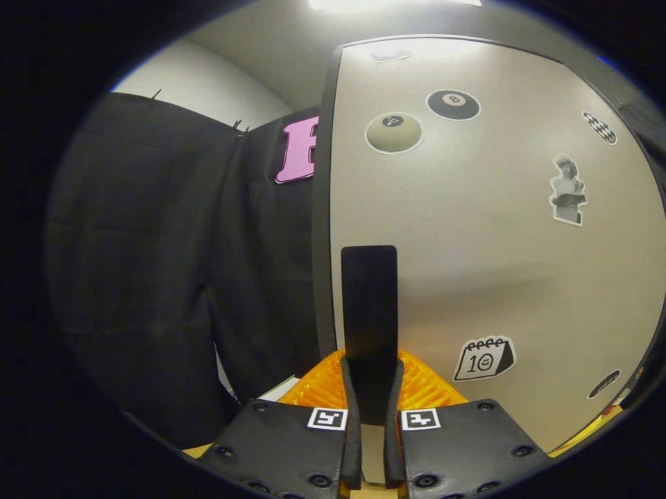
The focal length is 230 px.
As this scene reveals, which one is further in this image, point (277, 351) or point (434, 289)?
point (277, 351)

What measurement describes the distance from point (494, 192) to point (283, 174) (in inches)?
29.39

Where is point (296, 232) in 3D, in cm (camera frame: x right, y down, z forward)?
(-11.6, -6.1, 70.8)

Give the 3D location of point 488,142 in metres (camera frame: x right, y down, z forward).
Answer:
(0.104, -0.091, 0.116)

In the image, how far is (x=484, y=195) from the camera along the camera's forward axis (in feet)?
0.385

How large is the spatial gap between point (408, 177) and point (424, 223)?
3.8cm

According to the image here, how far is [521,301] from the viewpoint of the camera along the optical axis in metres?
0.102

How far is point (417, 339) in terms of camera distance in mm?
129

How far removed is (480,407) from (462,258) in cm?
9.8

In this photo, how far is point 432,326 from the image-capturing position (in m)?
0.126

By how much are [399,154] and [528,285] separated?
0.442ft

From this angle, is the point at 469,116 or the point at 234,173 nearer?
the point at 469,116

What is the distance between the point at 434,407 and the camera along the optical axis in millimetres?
64

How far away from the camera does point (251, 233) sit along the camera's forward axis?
0.807m

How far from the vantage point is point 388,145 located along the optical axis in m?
0.146

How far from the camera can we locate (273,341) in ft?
2.251

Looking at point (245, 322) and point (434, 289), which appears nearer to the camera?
point (434, 289)
